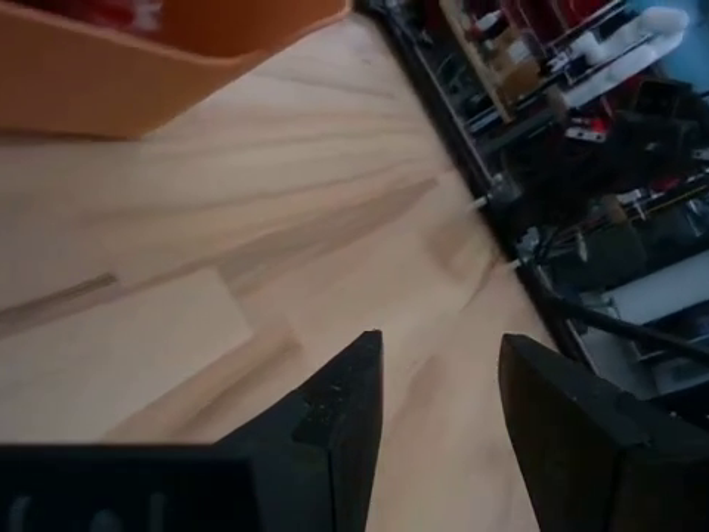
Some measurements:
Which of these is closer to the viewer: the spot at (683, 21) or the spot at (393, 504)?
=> spot at (393, 504)
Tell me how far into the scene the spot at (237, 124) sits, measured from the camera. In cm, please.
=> 31.3
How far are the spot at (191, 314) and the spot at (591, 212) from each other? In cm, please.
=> 58.7
